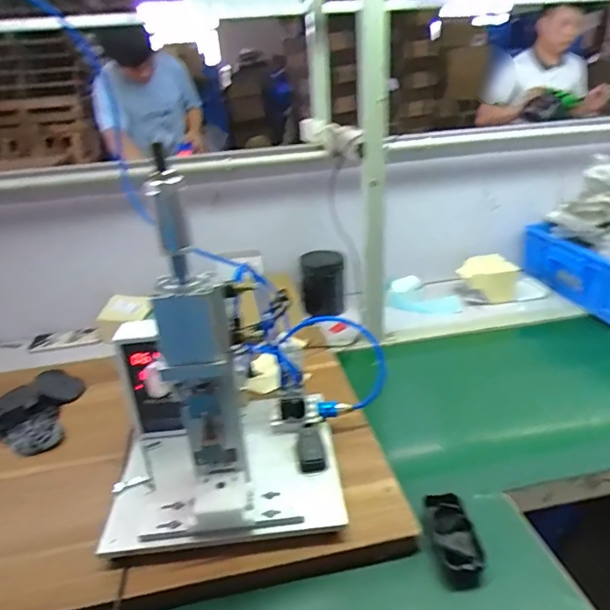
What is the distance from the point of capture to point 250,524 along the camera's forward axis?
0.598 meters

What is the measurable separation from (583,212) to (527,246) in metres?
0.186

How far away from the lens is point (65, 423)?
85.3cm

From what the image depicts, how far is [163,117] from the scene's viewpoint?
191.2 cm

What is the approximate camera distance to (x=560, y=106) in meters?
2.243

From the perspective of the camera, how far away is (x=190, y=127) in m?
2.175

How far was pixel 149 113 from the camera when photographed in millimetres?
1783

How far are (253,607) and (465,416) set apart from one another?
626 mm

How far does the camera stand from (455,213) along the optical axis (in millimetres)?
1353

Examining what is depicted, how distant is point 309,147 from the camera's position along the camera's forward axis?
46.15 inches

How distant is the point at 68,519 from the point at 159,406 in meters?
0.188

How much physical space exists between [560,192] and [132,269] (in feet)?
3.909

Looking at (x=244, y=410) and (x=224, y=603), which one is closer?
(x=224, y=603)

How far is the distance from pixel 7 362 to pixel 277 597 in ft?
2.883

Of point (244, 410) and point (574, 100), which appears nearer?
point (244, 410)

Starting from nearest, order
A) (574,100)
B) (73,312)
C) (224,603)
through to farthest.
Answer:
(224,603), (73,312), (574,100)

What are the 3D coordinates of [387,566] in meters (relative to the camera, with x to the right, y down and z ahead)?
(0.100, 0.318, 0.601)

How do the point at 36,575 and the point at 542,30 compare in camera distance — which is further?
the point at 542,30

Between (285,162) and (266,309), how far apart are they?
1.527 ft

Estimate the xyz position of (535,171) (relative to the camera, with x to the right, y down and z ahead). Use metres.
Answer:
(0.625, -0.361, 1.338)

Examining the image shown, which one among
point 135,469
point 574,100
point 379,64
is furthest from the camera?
point 574,100

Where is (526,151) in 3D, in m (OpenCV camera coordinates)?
(0.589, -0.409, 1.316)

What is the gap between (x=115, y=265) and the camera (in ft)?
4.181
